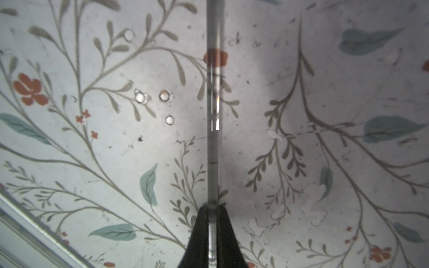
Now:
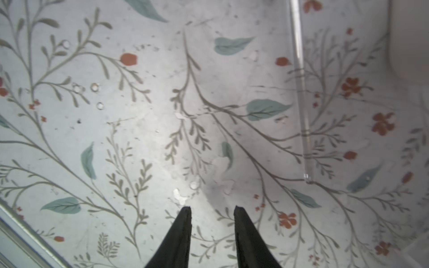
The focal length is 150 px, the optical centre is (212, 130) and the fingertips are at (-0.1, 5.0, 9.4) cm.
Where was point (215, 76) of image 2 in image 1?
[332, 84]
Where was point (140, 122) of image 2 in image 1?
[220, 141]
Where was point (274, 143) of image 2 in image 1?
[390, 170]
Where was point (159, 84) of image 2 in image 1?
[253, 94]
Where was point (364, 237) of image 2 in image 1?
out of view
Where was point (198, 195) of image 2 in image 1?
[279, 225]
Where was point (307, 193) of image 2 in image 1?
[413, 227]
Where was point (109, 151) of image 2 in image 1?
[176, 174]
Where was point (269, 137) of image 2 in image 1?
[384, 163]
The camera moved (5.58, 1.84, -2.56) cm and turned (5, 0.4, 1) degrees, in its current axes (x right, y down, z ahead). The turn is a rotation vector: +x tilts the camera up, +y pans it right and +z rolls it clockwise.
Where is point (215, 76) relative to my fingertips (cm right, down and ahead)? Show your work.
Match in image 1: (332, 84)
Lens distortion: small
Corrected for the turn = (332, 84) rotated by (-5, -0.4, -1) degrees = (327, 96)
Parallax in x = 327 - 215 = 112 px
Pixels from centre = 327 - 212 = 115 px
Depth = (focal length * move right - pixels from centre * move ahead) / parallax = (150 * 5.58 - 115 * (-2.56)) / 112 = (837 - (-294.4)) / 112 = 1131.4 / 112 = 10.1 cm
Right of the camera: about 0.2 cm
Down from the camera: about -3.4 cm
Offset = (right, down, depth) - fingertips = (0.2, -3.4, 10.1) - (-0.1, 5.0, 9.4) = (0.3, -8.4, 0.7) cm
Is that point where the fingertips would close? no
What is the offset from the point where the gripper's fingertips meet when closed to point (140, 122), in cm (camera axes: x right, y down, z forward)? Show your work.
Match in image 1: (220, 141)
Lens distortion: small
Corrected for the turn = (220, 141) rotated by (-5, -0.4, -1) degrees = (219, 154)
Parallax in x = 219 - 140 = 79 px
Pixels from centre = 219 - 212 = 7 px
Depth = (focal length * move right - pixels from centre * move ahead) / parallax = (150 * 5.58 - 7 * (-2.56)) / 79 = (837 - (-17.92)) / 79 = 854.92 / 79 = 10.8 cm
Right of the camera = (x - centre x) * depth / focal length = (140 - 212) * 10.8 / 150 = -5.2 cm
Down from the camera = (y - centre y) * depth / focal length = (122 - 130) * 10.8 / 150 = -0.6 cm
Offset = (right, down, depth) - fingertips = (-5.2, -0.6, 10.8) - (-0.1, 5.0, 9.4) = (-5.1, -5.6, 1.4) cm
Is that point where the fingertips would close? no
